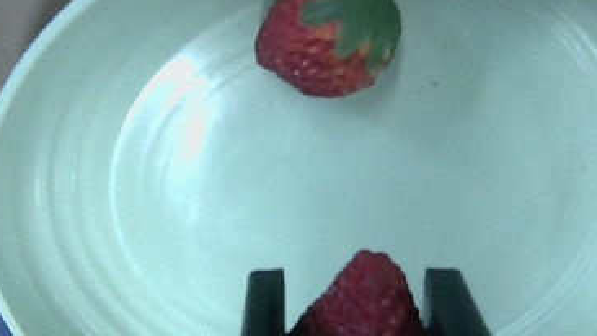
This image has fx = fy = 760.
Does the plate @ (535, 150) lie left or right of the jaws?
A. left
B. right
B.
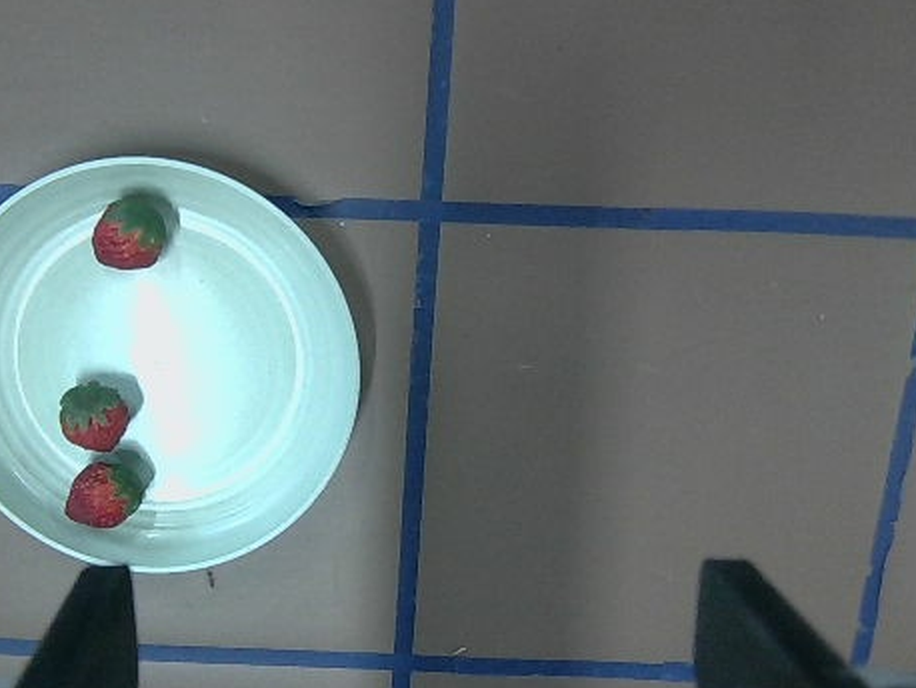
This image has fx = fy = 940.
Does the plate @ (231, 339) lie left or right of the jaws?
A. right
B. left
B.
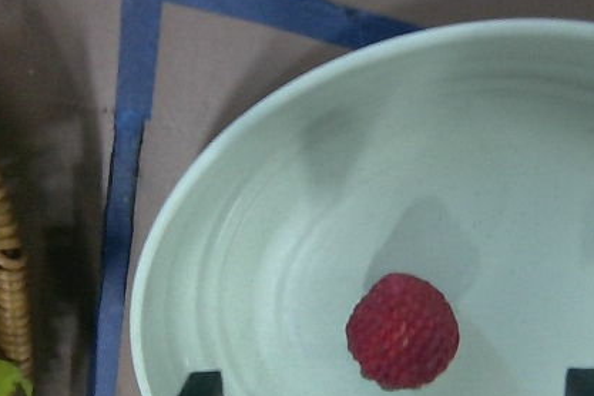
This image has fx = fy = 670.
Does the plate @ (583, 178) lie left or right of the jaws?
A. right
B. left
A.
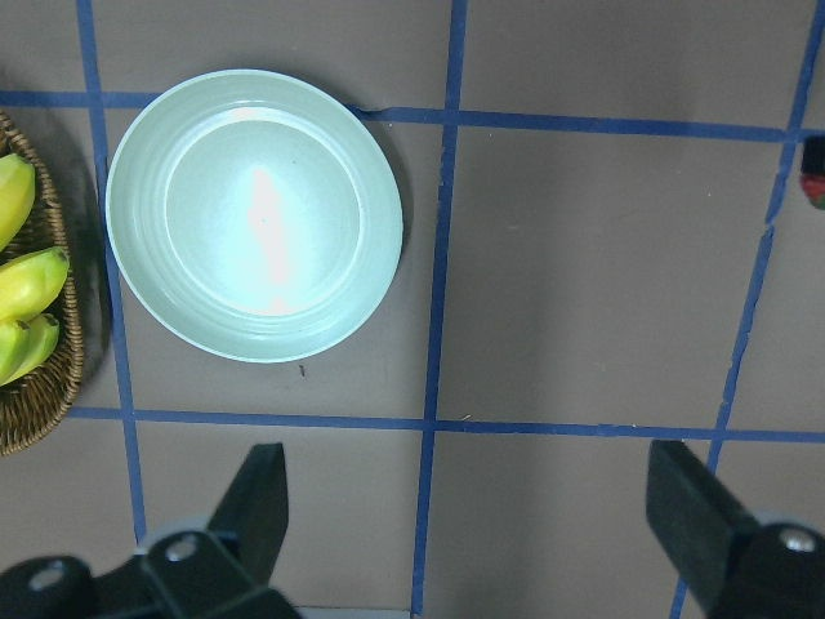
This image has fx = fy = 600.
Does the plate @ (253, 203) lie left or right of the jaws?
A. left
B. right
A.
